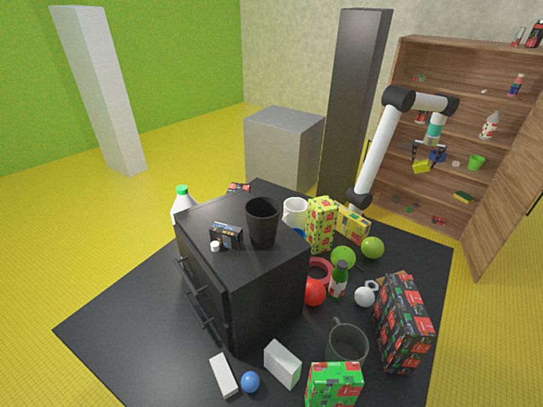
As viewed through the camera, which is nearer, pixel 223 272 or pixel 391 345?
pixel 223 272

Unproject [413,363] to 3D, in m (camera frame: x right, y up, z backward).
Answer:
(0.329, -0.370, -0.661)

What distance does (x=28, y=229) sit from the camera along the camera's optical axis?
214.7 cm

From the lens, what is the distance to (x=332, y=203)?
3.044 feet

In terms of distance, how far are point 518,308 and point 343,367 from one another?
5.751 feet

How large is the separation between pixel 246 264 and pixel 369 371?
41.5 centimetres

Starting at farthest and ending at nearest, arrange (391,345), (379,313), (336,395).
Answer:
(379,313) > (391,345) > (336,395)

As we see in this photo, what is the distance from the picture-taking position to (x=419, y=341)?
0.605 meters

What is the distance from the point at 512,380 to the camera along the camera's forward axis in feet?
4.457

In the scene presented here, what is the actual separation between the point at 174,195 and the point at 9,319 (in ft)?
4.353

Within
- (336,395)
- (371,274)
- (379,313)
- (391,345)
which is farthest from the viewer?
(371,274)

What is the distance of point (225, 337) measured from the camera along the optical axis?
0.685 m

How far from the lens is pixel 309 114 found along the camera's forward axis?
240.5 centimetres

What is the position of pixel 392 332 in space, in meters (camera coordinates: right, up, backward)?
(0.281, -0.298, -0.662)

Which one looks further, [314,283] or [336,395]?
[314,283]

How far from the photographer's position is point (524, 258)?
199.1cm

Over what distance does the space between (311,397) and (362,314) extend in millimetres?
327

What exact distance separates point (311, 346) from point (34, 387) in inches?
54.49

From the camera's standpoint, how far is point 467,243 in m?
1.985

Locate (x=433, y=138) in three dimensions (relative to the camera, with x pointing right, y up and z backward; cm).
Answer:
(64.7, 26.2, -114.2)

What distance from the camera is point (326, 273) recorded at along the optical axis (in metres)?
0.939

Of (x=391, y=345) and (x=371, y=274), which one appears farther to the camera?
(x=371, y=274)

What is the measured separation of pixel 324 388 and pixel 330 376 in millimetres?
27
